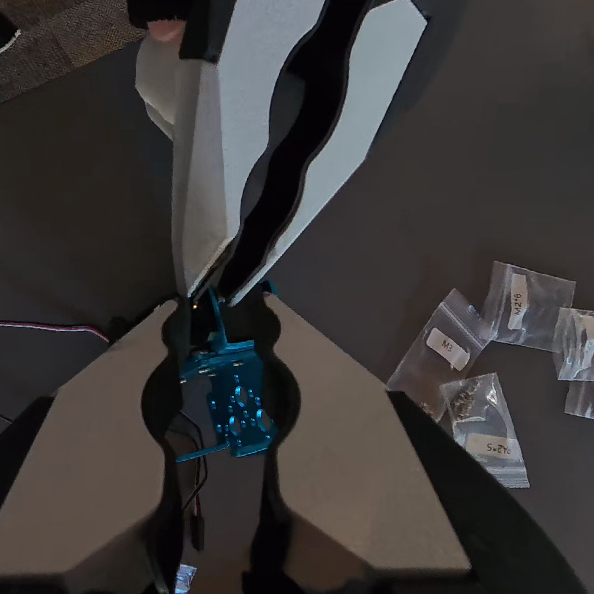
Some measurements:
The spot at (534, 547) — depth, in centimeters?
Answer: 6.9 cm.
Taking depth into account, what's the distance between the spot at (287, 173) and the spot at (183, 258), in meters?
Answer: The distance is about 0.041 m.
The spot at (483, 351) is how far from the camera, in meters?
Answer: 0.272 m from the camera.
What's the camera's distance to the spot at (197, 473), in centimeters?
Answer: I'd estimate 20.0 cm.
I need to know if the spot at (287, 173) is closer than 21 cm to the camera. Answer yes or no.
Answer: yes
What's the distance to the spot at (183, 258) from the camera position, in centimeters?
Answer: 13.9 cm.
